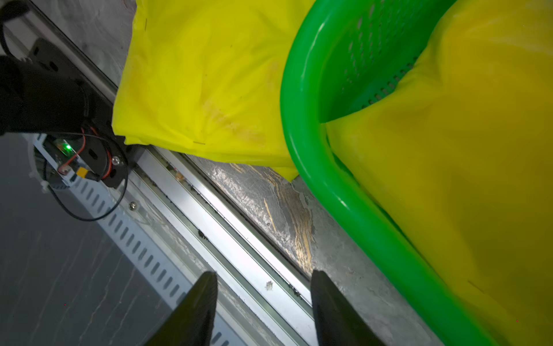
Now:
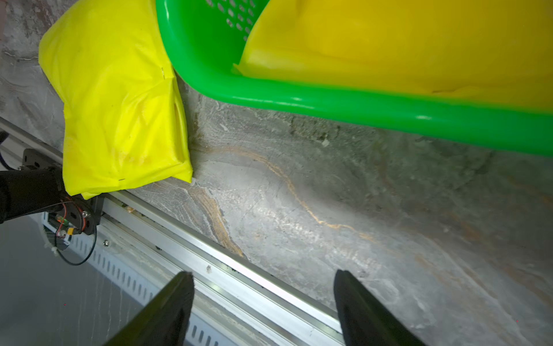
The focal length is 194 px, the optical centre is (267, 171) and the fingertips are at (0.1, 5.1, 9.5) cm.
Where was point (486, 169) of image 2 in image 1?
out of view
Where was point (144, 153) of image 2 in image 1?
[256, 126]
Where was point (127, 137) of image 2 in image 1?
[237, 97]
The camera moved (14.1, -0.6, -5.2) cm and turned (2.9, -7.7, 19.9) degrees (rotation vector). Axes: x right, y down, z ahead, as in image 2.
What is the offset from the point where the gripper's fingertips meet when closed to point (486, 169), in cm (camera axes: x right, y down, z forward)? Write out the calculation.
Match in image 1: out of view, so can't triangulate
Depth by eye: about 15.2 cm
Right of the camera = (x - centre x) * depth / focal length = (486 - 267) * 15.2 / 194 = 17.2 cm
Down from the camera = (y - centre y) * depth / focal length = (169 - 171) * 15.2 / 194 = -0.2 cm
From the fingertips = (right, down, depth) - fingertips = (17.2, -0.2, 15.2) - (0.1, 5.1, 9.5) = (17.1, -5.3, 5.7) cm
If I closed now, would that point be between the fingertips? no
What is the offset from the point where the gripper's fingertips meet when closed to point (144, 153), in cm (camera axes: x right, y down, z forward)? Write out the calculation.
Match in image 1: (256, 126)
Lens distortion: small
Without the rotation = (256, 126) rotated by (-2.9, 7.7, -19.9) degrees = (269, 138)
Disparity in x = 269 - 144 = 125 px
Pixels from centre = 269 - 267 = 2 px
Depth = (focal length * move right - pixels from centre * move ahead) / disparity = (194 * 14.1 - 2 * (-5.2)) / 125 = (2735.4 - (-10.4)) / 125 = 2745.8 / 125 = 22.0 cm
Right of the camera: about -14.0 cm
Down from the camera: about -1.9 cm
From the fingertips = (right, down, depth) - fingertips = (-14.0, -1.9, 22.0) - (0.1, 5.1, 9.5) = (-14.1, -7.0, 12.5) cm
If I closed now, would that point be between the fingertips? no
